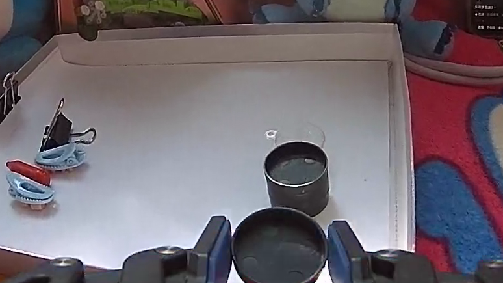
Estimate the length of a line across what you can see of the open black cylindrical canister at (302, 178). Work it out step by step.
True span ≈ 3.4 cm
Edge pixels: (266, 178), (328, 178)
Span in pixels = 328 − 266 = 62 px
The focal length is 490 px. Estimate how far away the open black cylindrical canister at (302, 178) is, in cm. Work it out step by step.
Distance from the camera = focal length × true span ÷ span in pixels = 490 × 3.4 ÷ 62 = 26.9 cm
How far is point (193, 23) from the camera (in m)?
0.390
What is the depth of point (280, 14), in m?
0.370
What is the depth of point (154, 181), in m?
0.289
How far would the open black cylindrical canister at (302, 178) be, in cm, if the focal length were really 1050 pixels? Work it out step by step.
Distance from the camera = focal length × true span ÷ span in pixels = 1050 × 3.4 ÷ 62 = 57.6 cm
